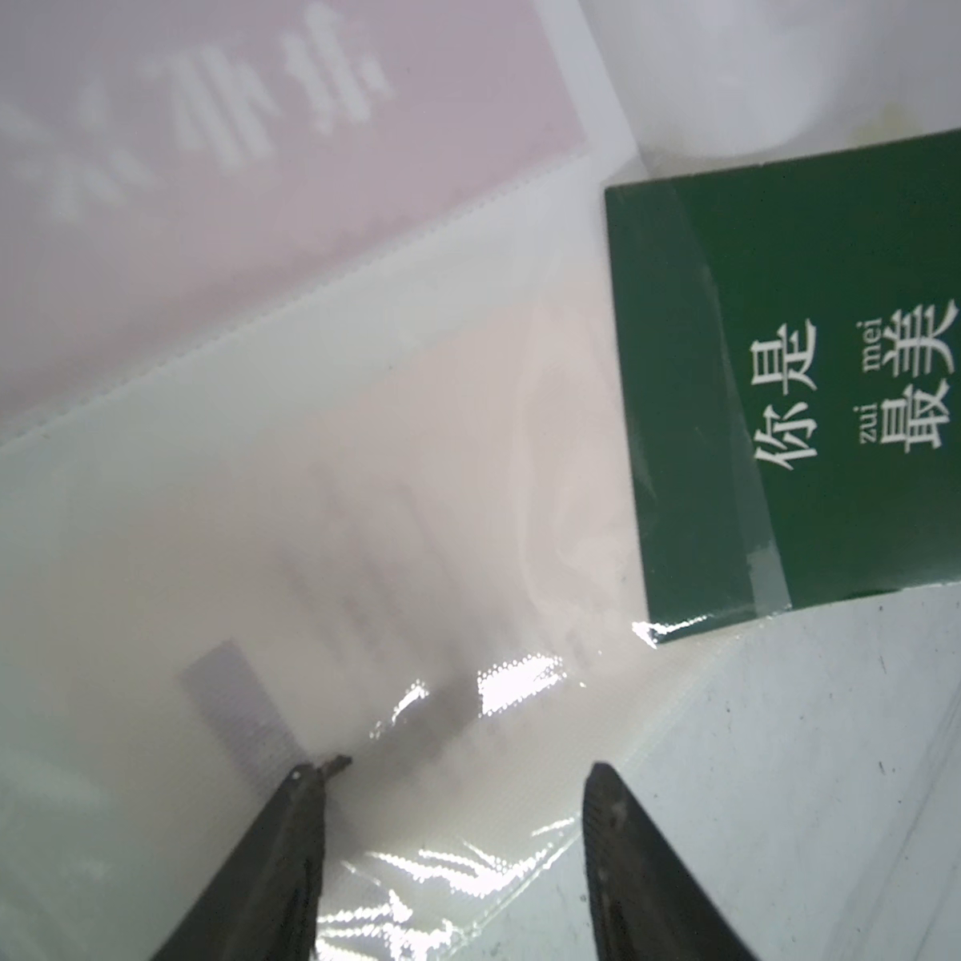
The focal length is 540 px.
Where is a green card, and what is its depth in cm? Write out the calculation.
Position in the image: (898, 318)
Opposite edges: (886, 145), (942, 581)
Apparent size = sqrt((942 - 886)^2 + (581 - 145)^2) = 440 px
True size: about 9.6 cm
Depth = focal length * true size / apparent size = 540 * 9.6 / 440 = 11.8 cm
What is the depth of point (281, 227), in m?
0.092
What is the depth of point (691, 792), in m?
0.139
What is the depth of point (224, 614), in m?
0.092
